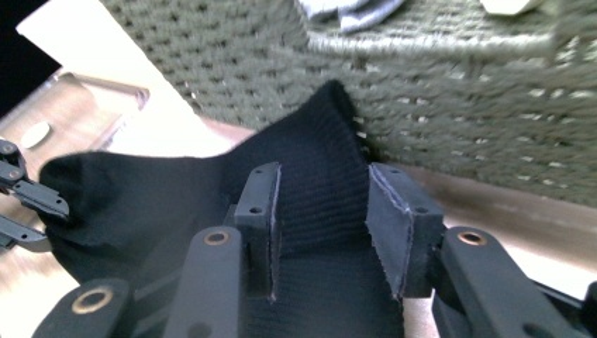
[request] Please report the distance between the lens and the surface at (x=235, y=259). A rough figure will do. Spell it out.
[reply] six centimetres
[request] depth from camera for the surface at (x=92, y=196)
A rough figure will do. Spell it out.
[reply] twenty-two centimetres
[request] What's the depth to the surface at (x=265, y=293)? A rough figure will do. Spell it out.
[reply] seven centimetres
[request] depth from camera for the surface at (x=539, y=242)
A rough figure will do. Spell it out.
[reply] twelve centimetres
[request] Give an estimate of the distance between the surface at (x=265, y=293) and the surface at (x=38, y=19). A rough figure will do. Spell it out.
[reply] fifty-eight centimetres
